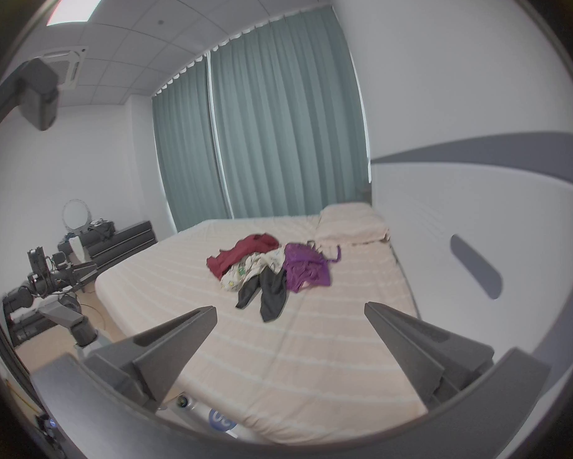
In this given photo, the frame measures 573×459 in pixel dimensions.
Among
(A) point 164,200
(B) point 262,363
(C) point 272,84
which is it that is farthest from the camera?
(A) point 164,200

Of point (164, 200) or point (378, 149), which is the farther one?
point (164, 200)

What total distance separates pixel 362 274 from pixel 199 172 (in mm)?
2468

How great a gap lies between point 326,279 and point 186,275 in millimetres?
728

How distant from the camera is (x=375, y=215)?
914 mm

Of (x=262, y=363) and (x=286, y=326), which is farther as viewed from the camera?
(x=286, y=326)

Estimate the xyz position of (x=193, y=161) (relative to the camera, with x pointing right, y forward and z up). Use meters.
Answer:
(-1.415, 2.127, 1.030)

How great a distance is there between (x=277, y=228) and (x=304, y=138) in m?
1.022

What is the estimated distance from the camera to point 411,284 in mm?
424

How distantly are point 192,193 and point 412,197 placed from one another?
2.774 metres

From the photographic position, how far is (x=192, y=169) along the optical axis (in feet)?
7.168

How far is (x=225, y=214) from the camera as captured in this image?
7.480ft

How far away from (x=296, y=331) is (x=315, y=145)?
5.474ft

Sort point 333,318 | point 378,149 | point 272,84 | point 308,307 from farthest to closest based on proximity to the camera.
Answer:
1. point 272,84
2. point 378,149
3. point 308,307
4. point 333,318

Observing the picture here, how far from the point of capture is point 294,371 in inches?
11.97

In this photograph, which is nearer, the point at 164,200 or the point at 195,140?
the point at 195,140

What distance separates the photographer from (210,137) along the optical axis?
74.70 inches

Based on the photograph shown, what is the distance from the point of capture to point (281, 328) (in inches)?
17.08

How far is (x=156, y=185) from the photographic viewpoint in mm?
2419

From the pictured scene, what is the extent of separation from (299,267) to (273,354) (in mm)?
331

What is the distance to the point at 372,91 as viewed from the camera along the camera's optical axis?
0.752 m

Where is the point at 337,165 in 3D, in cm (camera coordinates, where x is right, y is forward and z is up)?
(53.8, 159.0, 67.1)

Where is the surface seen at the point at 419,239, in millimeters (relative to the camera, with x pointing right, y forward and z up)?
(389, 389, -30)
